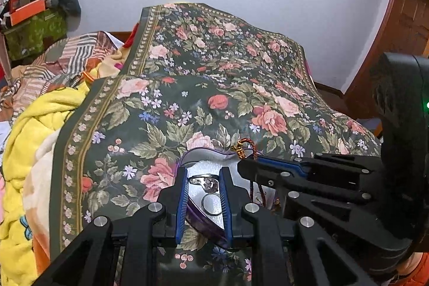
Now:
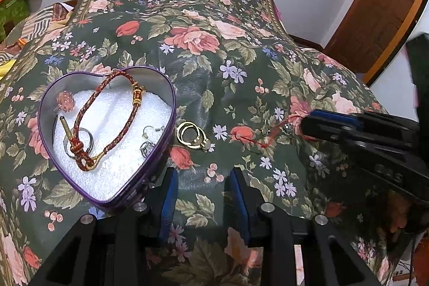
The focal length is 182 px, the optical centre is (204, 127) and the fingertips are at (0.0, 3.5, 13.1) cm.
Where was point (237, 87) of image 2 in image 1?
[299, 160]
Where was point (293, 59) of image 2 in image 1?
[331, 132]
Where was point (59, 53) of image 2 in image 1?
[153, 111]
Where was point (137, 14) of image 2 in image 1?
[214, 80]
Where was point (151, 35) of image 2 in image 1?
[240, 112]
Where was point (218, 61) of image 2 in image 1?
[288, 141]
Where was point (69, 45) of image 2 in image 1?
[160, 104]
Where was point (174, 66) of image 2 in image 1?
[260, 143]
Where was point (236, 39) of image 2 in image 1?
[294, 117]
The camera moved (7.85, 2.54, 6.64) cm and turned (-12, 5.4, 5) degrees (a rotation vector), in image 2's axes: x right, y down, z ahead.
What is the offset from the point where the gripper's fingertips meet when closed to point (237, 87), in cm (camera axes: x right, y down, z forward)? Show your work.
Same point in image 1: (299, 160)
Lens distortion: too large to triangulate
Depth ~ 17.2 cm
Right of the camera = (x - centre x) * depth / focal length = (237 - 204) * 17.2 / 182 = 3.1 cm
Down from the camera = (y - centre y) * depth / focal length = (87 - 127) * 17.2 / 182 = -3.8 cm
Offset = (right, down, depth) - fingertips = (3.1, -3.8, 17.2) - (0.0, 3.5, 13.1) = (3.1, -7.3, 4.1) cm
Between the fingers? no
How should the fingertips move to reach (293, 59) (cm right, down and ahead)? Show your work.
Same point in image 1: (331, 132)
Lens distortion: too large to triangulate
Depth ~ 21.8 cm
Right of the camera ~ 12.3 cm
Down from the camera ~ -9.3 cm
Offset = (right, down, depth) - fingertips = (12.3, -9.3, 21.8) - (0.0, 3.5, 13.1) = (12.3, -12.8, 8.7) cm
Between the fingers? no
